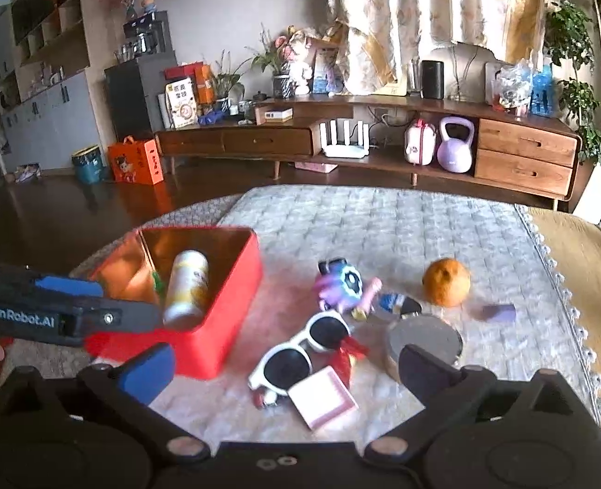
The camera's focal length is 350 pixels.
The red tin near (230, 293) lies at roughly 33 centimetres from the camera.
As far as I can tell, the pink box near (323, 396) is 26 centimetres from the camera.
From the camera's viewpoint, the closer of the long low sideboard near (388, 144) and the small purple block near (499, 312) is the small purple block.
The counter near (388, 223) has a depth from the camera of 52 centimetres.
Straight-line distance, the purple toy near (342, 285) to the counter near (388, 223): 22 centimetres.
The white sunglasses near (300, 353) have a depth from the camera of 30 centimetres.
